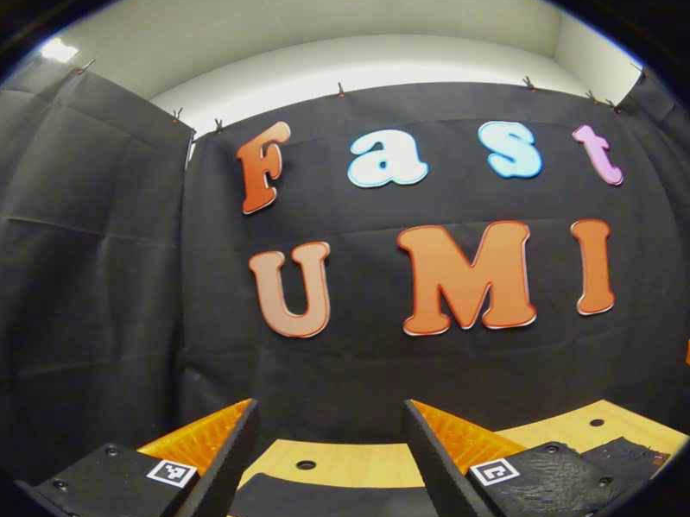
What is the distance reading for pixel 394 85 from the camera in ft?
2.47

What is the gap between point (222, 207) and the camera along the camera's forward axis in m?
0.82

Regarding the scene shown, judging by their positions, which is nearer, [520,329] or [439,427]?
[439,427]

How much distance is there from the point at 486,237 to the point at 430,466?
2.136 ft

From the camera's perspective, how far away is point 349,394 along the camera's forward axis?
25.75 inches

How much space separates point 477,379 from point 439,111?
861 millimetres

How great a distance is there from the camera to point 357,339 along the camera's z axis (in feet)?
2.19

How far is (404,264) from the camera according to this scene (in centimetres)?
66.5

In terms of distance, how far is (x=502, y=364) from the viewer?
0.59 meters

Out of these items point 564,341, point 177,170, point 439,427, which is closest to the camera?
point 439,427

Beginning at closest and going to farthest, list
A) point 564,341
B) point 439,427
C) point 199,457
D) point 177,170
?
point 199,457
point 439,427
point 564,341
point 177,170

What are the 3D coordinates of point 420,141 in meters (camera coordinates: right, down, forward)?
(0.214, -0.376, 0.691)

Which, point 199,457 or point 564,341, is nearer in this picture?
point 199,457

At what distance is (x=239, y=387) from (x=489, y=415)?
2.504 feet

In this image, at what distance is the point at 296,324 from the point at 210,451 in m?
0.66

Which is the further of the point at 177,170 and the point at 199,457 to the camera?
the point at 177,170

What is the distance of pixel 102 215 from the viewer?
1.746 feet

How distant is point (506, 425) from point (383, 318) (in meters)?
0.54

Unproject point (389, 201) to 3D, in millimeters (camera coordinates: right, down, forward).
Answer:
(116, -167, 691)

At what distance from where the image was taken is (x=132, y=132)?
1.996 ft

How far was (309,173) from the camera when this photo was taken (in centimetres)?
76.7

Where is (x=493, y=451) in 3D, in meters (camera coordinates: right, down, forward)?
(0.059, 0.080, 0.068)

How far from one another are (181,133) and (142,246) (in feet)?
1.80
